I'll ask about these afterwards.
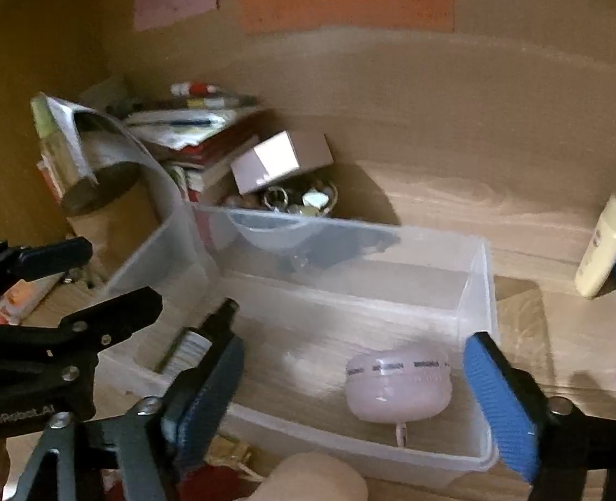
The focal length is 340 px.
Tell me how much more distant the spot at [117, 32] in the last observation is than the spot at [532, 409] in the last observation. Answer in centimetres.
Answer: About 28.5 centimetres.
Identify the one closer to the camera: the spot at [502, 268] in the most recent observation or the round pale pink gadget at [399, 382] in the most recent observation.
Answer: The round pale pink gadget at [399, 382] in the most recent observation.
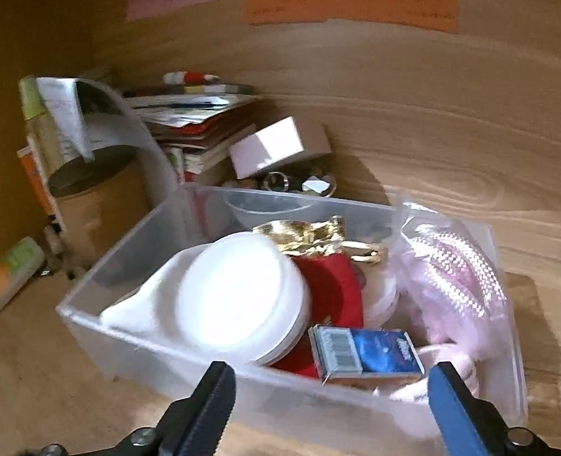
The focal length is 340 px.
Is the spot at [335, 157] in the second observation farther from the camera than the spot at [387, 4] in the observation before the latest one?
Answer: Yep.
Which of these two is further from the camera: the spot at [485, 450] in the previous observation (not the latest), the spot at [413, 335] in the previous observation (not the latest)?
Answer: The spot at [413, 335] in the previous observation (not the latest).
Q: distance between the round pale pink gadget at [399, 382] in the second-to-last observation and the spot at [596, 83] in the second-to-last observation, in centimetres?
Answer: About 28.1 centimetres.
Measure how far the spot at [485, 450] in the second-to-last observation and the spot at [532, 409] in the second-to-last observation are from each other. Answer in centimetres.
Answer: About 7.0 centimetres.
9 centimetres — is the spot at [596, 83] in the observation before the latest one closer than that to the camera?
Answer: Nope.
